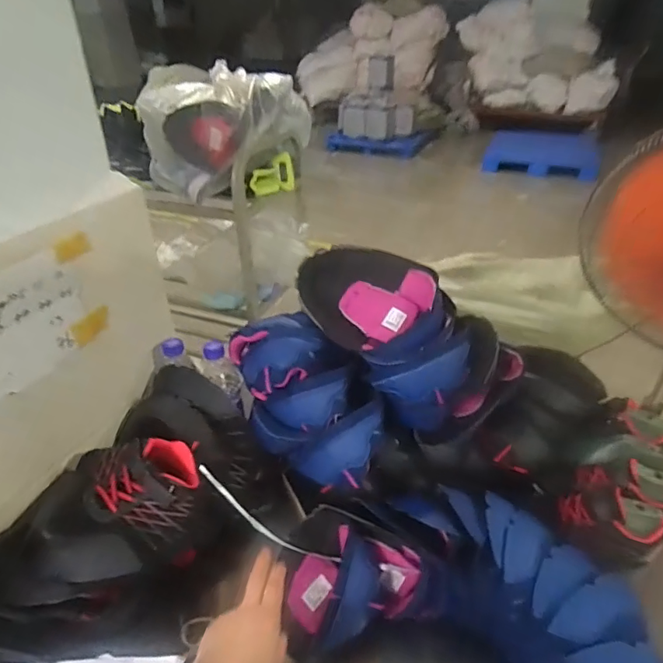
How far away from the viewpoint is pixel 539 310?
5.803ft

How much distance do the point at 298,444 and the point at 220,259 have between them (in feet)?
2.000

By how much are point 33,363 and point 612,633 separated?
692 millimetres

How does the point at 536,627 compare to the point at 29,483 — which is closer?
the point at 536,627

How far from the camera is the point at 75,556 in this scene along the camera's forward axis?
546 mm

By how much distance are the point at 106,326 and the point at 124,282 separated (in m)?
0.063

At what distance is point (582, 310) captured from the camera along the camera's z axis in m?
1.734

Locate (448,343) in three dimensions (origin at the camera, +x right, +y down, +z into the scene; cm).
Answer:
(16.8, 1.7, 72.7)

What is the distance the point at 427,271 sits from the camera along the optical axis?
754mm

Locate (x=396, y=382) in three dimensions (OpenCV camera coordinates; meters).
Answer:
(0.091, 0.073, 0.714)

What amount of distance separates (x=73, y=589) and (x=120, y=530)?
2.81 inches

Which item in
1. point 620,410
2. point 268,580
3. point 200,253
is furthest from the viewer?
point 200,253

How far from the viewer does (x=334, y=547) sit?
61.9 cm

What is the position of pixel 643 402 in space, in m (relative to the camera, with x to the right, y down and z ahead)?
(0.798, 0.181, 1.297)

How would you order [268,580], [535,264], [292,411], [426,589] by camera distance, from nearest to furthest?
[268,580] < [426,589] < [292,411] < [535,264]

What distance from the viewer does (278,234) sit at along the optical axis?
3.844 feet

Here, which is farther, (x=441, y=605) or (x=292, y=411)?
(x=292, y=411)

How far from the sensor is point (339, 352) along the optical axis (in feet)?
2.318

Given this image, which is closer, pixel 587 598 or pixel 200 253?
pixel 587 598

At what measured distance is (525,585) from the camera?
0.552m

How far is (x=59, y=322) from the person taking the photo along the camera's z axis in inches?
24.16

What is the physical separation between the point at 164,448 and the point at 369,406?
27.6 centimetres

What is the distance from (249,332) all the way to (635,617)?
56.5 centimetres
